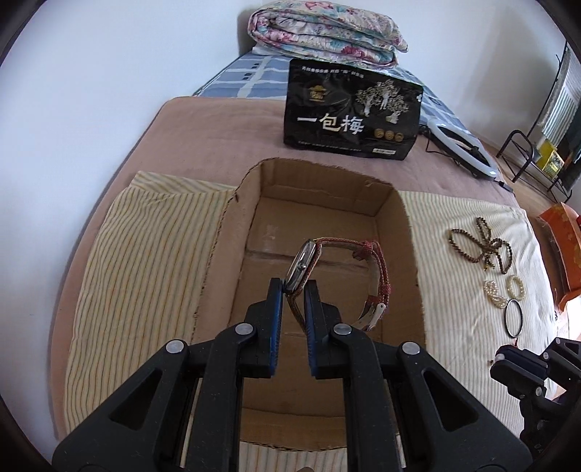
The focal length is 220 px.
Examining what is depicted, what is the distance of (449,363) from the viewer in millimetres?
179

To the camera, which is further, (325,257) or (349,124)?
(349,124)

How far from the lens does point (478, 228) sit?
0.299m

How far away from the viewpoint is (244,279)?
0.220 meters

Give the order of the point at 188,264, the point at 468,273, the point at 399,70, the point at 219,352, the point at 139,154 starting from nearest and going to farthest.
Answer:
the point at 219,352 < the point at 188,264 < the point at 468,273 < the point at 139,154 < the point at 399,70

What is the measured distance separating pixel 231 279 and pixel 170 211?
0.435 ft

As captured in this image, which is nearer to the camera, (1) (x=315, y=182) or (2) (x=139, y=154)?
(1) (x=315, y=182)

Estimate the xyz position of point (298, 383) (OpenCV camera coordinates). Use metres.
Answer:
(0.006, 0.140, 0.167)

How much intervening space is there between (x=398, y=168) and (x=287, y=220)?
24.3 cm

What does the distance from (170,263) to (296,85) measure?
295 mm

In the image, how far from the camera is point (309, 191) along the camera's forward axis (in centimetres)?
26.7

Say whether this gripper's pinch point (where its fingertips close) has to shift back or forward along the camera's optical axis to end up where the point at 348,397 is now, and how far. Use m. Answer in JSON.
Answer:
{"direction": "back", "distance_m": 0.079}

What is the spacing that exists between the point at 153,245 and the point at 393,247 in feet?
0.892

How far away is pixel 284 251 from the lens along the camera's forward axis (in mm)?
240

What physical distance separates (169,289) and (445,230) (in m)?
0.379

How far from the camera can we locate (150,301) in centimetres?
19.3

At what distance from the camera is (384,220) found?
256 millimetres

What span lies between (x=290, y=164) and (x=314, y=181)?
3.6cm

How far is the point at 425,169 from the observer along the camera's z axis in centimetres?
37.9

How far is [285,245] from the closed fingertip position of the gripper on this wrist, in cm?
11.5

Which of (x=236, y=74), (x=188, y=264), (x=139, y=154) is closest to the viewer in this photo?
(x=188, y=264)

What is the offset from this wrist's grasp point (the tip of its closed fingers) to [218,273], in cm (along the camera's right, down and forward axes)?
(-6.0, 0.2, 4.4)

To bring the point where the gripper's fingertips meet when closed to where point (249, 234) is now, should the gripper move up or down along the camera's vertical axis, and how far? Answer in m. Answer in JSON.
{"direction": "up", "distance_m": 0.029}

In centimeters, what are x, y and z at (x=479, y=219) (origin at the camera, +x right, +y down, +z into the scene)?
(35.5, -1.9, 31.1)

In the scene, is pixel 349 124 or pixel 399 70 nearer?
pixel 349 124

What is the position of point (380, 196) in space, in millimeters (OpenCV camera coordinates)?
(106, -39, 253)

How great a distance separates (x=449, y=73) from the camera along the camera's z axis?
3.388ft
